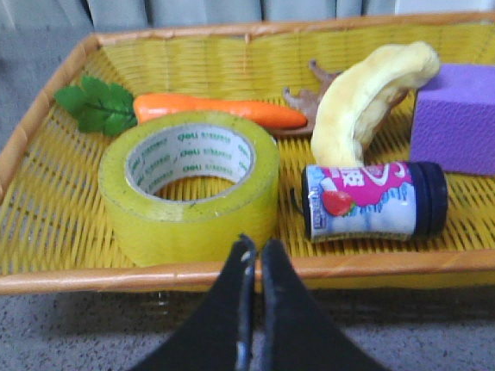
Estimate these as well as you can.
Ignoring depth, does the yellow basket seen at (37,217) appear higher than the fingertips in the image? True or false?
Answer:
true
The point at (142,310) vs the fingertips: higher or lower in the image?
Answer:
lower
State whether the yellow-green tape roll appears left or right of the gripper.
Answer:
left
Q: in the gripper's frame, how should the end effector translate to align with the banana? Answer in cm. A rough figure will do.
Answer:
8 cm to the right, then 0 cm up
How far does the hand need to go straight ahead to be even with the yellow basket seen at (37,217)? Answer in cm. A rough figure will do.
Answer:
about 13 cm
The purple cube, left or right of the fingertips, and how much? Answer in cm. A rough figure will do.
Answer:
14 cm to the right
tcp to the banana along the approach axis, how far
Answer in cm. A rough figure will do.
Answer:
about 20 cm
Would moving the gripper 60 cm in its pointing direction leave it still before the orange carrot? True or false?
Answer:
false
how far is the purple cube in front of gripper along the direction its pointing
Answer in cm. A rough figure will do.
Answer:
about 18 cm
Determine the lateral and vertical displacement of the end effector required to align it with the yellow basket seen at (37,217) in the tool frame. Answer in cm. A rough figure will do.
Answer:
13 cm to the left, then 5 cm down
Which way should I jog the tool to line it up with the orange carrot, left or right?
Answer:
right
